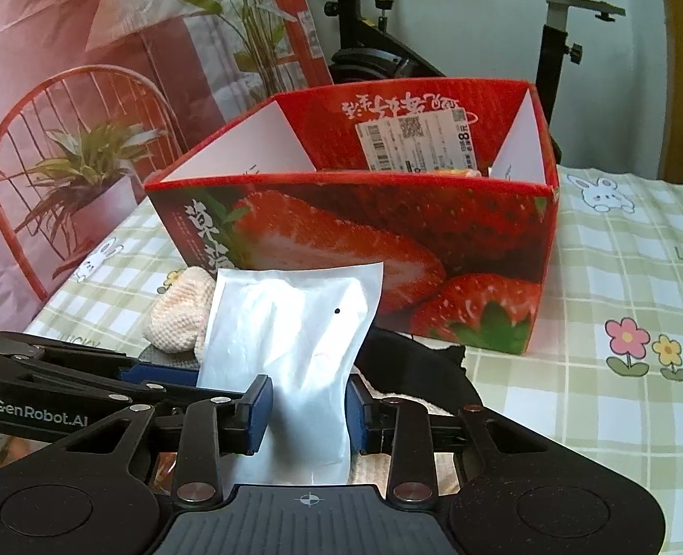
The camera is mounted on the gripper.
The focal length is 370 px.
I need the actual distance from the spot at (134, 265) to the spot at (601, 408), not the on-screen one. In cm, please. Return JSON.

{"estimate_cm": 52.2}

Can you tell if the spot at (601, 408) is closer to the camera than the spot at (269, 358)? Return JSON.

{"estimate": false}

Which is closer to the camera if you compare the spot at (350, 311) and the spot at (307, 79)? Return JSON.

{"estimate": "spot at (350, 311)"}

Please tell me the depth of the spot at (253, 87) as seen from the camera. In cm, please. Return JSON.

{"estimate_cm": 78.4}

Camera distance of the spot at (442, 146) (cm)? Return JSON.

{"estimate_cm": 37.5}

